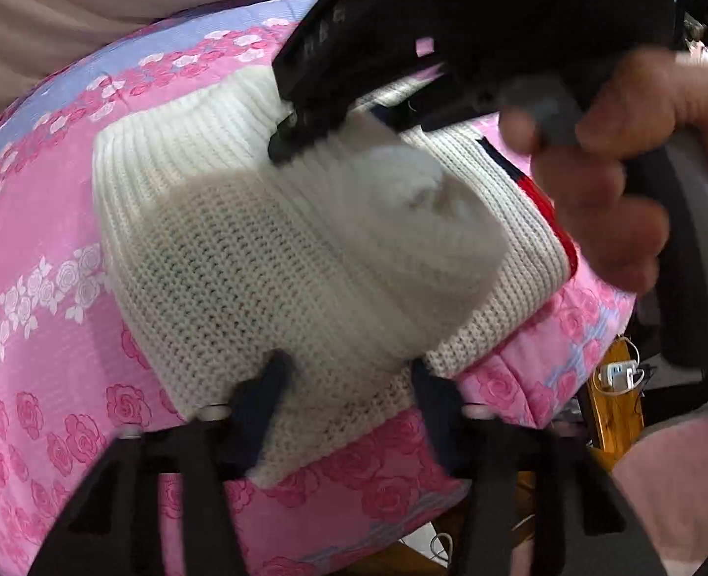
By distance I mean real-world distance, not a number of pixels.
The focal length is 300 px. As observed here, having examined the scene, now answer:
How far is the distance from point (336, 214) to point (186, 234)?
0.211 ft

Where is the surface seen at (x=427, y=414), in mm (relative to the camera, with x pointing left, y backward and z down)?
(-24, -91, 41)

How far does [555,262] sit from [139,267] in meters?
0.22

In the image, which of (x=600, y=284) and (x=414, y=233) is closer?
(x=414, y=233)

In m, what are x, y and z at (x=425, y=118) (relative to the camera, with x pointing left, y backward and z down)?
(-0.032, -0.113, -0.072)

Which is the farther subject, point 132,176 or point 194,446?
point 132,176

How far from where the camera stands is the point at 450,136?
0.18 m

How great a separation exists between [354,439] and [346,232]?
3.75 inches

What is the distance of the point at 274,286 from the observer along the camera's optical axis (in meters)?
0.12

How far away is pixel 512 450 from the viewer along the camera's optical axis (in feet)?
0.21

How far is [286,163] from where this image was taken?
126 millimetres

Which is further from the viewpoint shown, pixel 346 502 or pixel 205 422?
pixel 346 502

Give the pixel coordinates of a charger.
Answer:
(616, 375)

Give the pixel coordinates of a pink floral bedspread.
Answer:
(35, 329)

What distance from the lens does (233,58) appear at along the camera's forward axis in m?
0.26

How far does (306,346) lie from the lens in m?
0.11

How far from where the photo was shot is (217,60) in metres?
0.25

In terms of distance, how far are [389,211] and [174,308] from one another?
0.10 metres

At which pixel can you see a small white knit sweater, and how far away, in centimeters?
(257,250), 11.7 centimeters

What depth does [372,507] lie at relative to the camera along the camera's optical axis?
132mm
